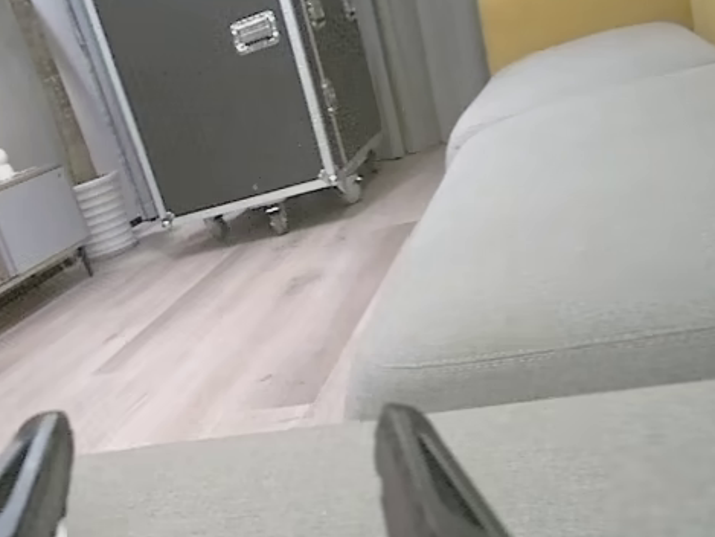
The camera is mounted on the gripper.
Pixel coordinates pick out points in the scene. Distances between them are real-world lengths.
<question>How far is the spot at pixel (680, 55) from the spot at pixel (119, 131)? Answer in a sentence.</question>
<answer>The distance from the spot at pixel (680, 55) to the spot at pixel (119, 131) is 2.88 metres.</answer>
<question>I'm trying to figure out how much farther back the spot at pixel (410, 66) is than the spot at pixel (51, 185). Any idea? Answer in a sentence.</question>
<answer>Behind the spot at pixel (51, 185), at a greater camera distance, sits the spot at pixel (410, 66), by 0.69 metres.</answer>
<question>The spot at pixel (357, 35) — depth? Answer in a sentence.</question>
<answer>The scene depth at the spot at pixel (357, 35) is 3.30 metres.</answer>
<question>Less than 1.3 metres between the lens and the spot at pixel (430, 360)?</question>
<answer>Yes.</answer>
